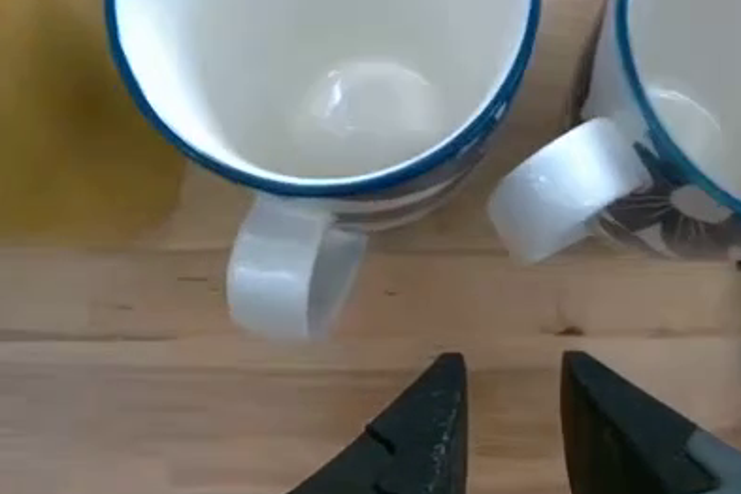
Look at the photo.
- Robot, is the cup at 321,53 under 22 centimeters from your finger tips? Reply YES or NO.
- YES
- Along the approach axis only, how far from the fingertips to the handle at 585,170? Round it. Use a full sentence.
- Along the tool axis, the handle at 585,170 sits beyond the tool tip by 3 centimeters.
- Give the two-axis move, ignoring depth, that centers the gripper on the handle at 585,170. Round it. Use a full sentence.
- To point right at the handle at 585,170, I need to shift 1 centimeter right and 3 centimeters up.
